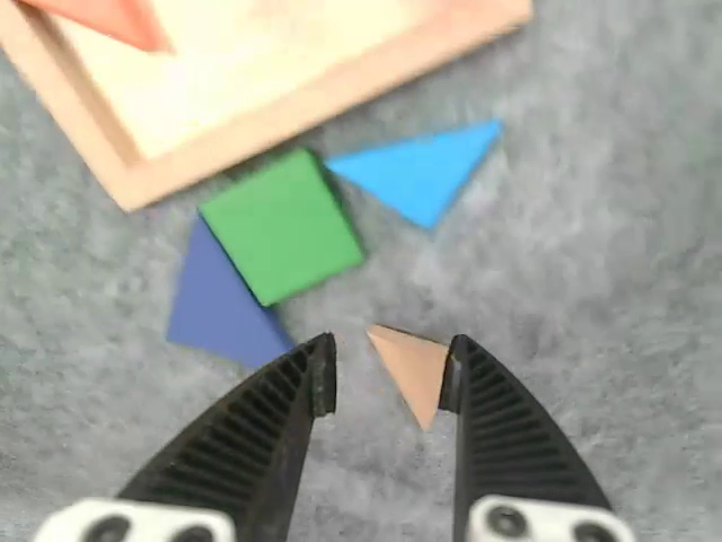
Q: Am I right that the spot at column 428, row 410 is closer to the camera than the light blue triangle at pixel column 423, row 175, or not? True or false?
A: false
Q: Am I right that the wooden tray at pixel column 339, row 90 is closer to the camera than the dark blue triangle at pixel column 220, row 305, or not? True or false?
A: true
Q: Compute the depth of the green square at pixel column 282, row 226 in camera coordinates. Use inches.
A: 6.1 in
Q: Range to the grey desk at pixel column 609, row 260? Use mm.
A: 170 mm
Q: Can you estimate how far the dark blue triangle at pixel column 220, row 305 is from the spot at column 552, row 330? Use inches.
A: 4.5 in
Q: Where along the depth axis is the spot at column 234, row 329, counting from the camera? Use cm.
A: 16.9 cm
